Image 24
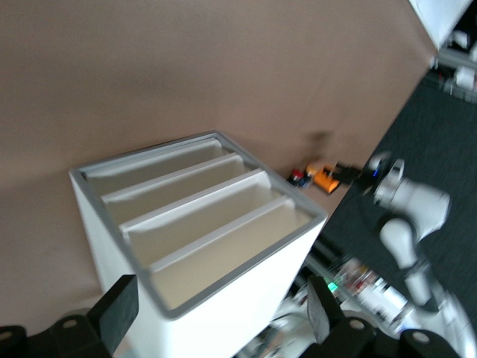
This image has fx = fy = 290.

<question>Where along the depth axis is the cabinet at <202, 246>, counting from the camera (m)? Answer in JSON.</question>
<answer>{"result_m": 0.373}</answer>
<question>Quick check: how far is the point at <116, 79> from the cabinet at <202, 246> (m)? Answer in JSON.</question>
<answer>{"result_m": 0.261}</answer>
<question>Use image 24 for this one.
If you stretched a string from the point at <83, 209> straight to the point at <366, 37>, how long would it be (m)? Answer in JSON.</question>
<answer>{"result_m": 0.802}</answer>
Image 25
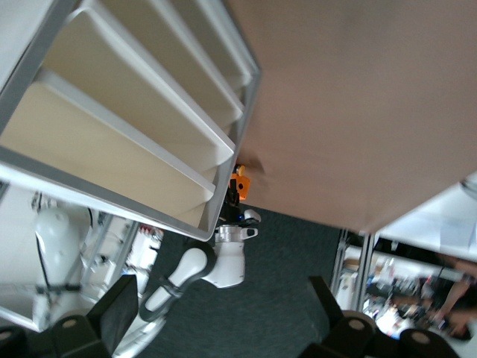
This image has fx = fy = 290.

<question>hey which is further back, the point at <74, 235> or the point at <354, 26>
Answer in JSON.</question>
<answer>{"result": "point at <74, 235>"}</answer>
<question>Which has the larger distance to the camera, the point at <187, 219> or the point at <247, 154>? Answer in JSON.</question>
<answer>{"result": "point at <247, 154>"}</answer>
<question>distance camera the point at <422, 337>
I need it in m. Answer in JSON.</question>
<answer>{"result_m": 0.094}</answer>
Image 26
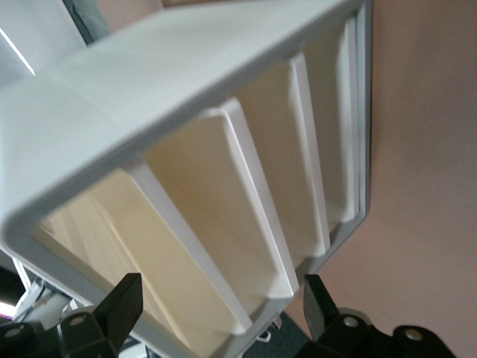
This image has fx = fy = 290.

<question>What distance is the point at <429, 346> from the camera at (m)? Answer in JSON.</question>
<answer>{"result_m": 0.091}</answer>
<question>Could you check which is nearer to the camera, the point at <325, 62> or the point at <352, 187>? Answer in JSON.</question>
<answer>{"result": "point at <325, 62>"}</answer>
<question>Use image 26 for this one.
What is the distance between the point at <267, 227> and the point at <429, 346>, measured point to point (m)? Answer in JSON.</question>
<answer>{"result_m": 0.168}</answer>
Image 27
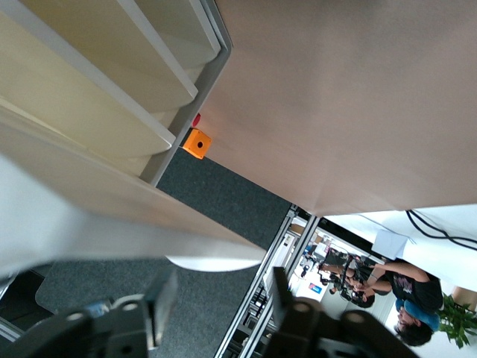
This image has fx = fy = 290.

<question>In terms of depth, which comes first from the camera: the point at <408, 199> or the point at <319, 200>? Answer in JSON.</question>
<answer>{"result": "point at <408, 199>"}</answer>
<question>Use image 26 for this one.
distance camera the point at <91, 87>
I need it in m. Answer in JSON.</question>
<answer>{"result_m": 0.236}</answer>
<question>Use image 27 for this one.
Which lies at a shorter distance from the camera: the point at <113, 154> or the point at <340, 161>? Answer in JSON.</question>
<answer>{"result": "point at <113, 154>"}</answer>
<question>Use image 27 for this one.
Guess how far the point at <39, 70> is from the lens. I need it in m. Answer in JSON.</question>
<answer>{"result_m": 0.234}</answer>
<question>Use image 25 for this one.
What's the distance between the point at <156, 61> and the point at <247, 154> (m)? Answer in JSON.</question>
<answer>{"result_m": 0.578}</answer>
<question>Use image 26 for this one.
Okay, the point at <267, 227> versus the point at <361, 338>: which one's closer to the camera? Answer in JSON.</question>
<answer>{"result": "point at <361, 338>"}</answer>
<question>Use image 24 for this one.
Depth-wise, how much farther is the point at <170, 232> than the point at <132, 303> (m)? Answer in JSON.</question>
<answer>{"result_m": 0.257}</answer>
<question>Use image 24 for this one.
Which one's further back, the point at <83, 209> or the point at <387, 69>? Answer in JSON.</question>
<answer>{"result": "point at <387, 69>"}</answer>
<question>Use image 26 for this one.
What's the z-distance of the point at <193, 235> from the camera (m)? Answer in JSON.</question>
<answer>{"result_m": 0.209}</answer>
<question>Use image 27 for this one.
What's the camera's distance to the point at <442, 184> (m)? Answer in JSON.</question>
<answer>{"result_m": 0.453}</answer>
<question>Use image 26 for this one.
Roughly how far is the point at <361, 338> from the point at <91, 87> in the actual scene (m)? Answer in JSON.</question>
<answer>{"result_m": 0.251}</answer>
